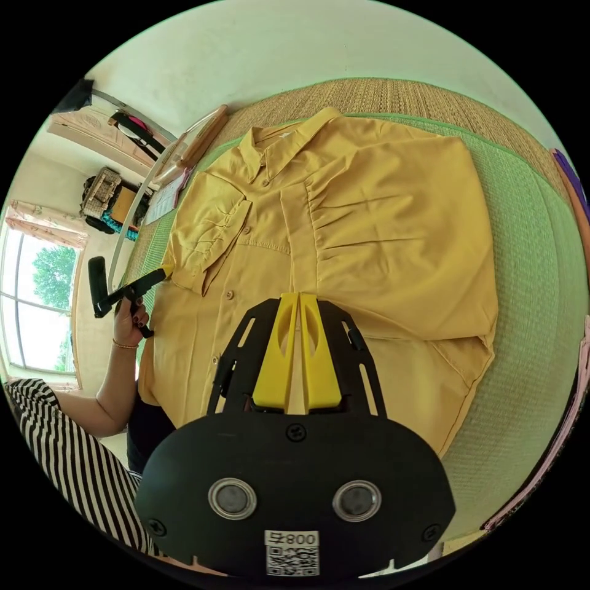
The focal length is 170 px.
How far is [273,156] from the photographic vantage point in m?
0.289

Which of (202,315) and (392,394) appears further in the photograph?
(202,315)

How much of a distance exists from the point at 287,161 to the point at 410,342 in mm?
382

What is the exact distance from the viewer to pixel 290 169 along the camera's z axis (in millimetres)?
294

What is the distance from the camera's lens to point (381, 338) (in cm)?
19.1

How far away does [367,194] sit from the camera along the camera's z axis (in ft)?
0.712

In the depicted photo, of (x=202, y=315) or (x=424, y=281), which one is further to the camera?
(x=202, y=315)

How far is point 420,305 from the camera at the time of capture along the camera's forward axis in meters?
0.166

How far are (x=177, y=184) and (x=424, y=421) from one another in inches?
40.72

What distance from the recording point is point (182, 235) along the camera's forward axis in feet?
1.387

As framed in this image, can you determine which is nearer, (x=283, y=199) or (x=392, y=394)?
(x=392, y=394)

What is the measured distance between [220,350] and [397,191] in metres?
0.410

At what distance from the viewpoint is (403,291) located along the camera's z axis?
0.181m

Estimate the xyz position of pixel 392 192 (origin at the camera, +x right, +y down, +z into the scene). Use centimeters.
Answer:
(13.9, -15.5, 19.9)

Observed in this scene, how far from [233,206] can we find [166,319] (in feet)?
1.203

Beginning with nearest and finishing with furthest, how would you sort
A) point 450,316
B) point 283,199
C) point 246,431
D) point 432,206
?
point 246,431
point 450,316
point 432,206
point 283,199

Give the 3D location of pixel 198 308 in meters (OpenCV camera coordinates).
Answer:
(-0.227, 0.022, 0.357)

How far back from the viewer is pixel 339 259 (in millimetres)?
225

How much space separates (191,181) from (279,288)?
0.659m

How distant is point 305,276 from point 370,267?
0.093 metres

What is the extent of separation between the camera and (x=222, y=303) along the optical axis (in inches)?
12.70

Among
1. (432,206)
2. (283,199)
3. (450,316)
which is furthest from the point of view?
(283,199)

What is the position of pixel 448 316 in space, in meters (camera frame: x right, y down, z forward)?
(0.168, 0.019, 0.146)
